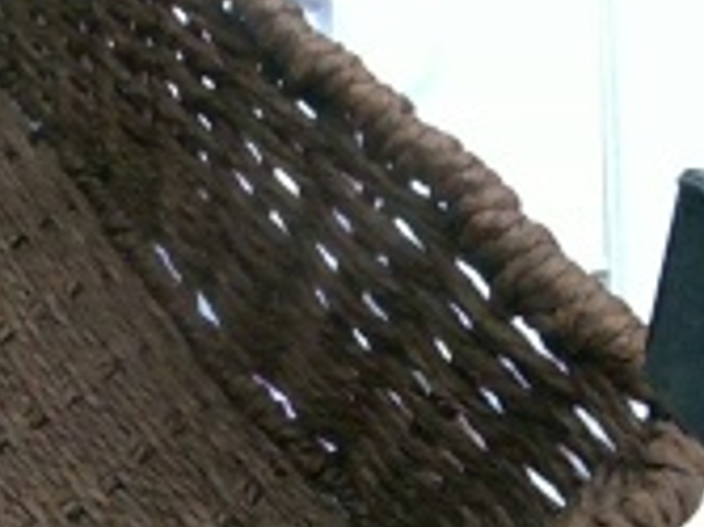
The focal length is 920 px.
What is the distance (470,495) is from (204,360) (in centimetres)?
9.0

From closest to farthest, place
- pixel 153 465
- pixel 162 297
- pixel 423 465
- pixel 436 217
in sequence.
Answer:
pixel 436 217 < pixel 423 465 < pixel 153 465 < pixel 162 297

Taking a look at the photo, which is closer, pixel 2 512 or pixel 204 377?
pixel 2 512

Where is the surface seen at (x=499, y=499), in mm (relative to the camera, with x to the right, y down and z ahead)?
(28, 45, 176)

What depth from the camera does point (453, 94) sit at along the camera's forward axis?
331 millimetres

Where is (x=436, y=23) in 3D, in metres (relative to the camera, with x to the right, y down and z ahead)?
(0.030, -0.090, 0.352)

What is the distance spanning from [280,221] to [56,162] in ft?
0.376

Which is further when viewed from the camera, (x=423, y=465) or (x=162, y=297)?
(x=162, y=297)

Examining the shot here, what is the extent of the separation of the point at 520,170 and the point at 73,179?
5.79 inches

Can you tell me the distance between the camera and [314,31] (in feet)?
0.520

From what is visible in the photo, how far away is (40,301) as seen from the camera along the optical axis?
247mm

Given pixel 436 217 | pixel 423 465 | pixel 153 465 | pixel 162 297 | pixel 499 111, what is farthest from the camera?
pixel 499 111

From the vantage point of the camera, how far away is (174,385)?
241 mm

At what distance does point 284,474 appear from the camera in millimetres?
233

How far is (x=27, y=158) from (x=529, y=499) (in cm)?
18.5

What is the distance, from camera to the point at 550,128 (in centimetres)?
33.1

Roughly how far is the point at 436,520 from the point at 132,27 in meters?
0.126

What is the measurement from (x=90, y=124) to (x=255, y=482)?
0.347 feet

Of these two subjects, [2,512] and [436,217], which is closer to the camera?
[436,217]

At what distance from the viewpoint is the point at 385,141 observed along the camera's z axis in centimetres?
15.0

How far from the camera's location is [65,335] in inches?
9.53

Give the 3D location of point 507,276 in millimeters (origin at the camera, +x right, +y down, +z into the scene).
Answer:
(23, 2, 141)

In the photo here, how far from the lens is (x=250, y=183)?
192 mm
